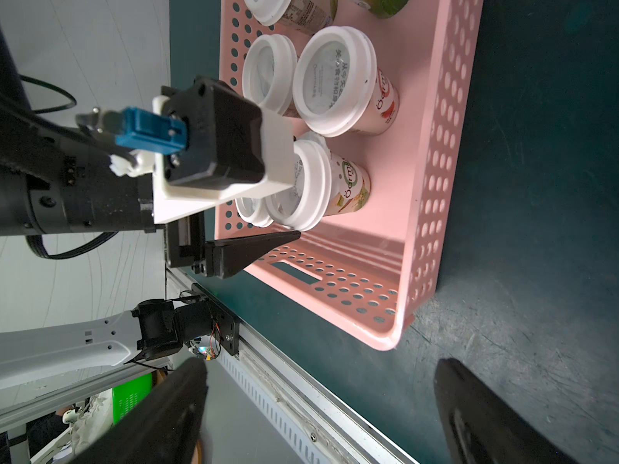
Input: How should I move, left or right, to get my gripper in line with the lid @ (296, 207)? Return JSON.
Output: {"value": "left"}
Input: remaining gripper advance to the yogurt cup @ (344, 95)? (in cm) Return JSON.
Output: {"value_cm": 14.0}
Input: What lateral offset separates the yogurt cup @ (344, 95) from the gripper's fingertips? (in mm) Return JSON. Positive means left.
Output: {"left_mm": -19}
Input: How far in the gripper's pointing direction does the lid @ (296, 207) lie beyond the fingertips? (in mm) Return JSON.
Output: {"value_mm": 131}
